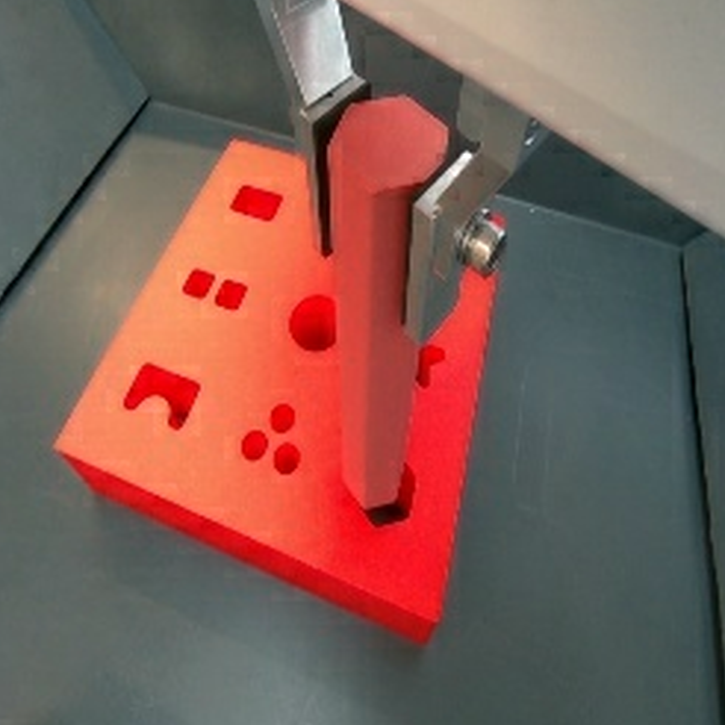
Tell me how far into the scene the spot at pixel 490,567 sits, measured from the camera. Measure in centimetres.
28.5 centimetres
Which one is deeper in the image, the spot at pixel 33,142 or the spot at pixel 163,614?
the spot at pixel 33,142
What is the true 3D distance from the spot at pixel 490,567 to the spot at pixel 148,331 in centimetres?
24.5 centimetres
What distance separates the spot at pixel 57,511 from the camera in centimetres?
29.3 centimetres
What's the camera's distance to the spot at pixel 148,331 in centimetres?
29.6 centimetres
